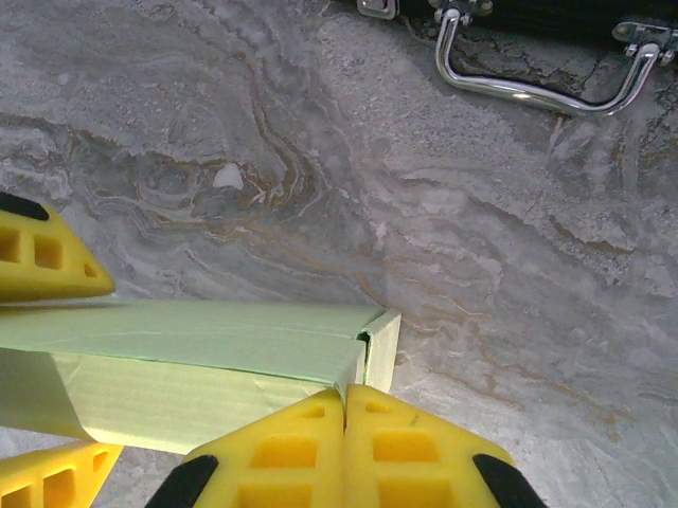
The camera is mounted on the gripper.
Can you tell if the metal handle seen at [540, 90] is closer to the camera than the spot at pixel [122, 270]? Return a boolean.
true

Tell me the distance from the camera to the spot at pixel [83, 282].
about 13.8 centimetres

